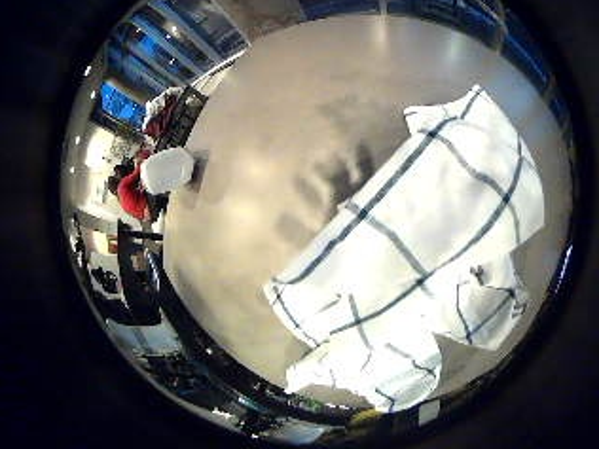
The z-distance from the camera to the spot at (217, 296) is twenty-three centimetres.
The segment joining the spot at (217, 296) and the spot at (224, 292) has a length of three centimetres.
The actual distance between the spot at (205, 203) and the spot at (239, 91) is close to twenty-eight centimetres.
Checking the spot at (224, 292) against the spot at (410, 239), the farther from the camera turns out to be the spot at (224, 292).
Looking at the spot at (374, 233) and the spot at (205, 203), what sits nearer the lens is the spot at (374, 233).
